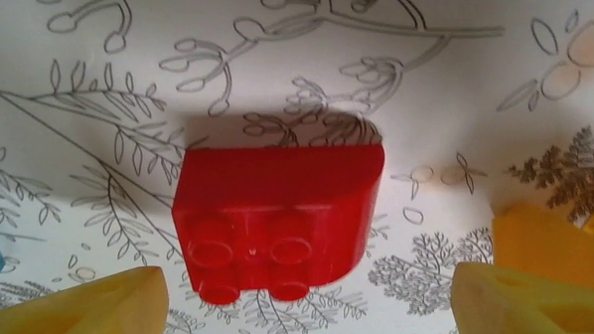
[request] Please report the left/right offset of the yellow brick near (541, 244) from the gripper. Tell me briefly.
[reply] My estimate is 0.060 meters right.
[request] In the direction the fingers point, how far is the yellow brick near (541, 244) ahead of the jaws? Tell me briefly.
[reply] About 0.008 meters, forward only.
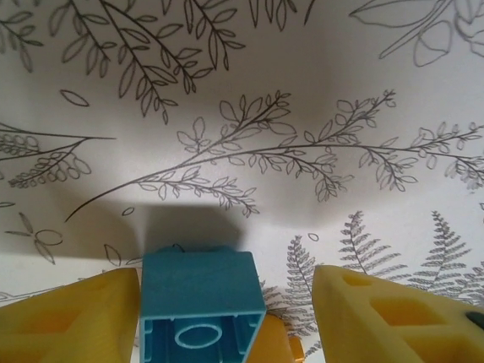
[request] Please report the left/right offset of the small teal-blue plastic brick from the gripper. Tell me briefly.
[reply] My estimate is 0.006 meters left.
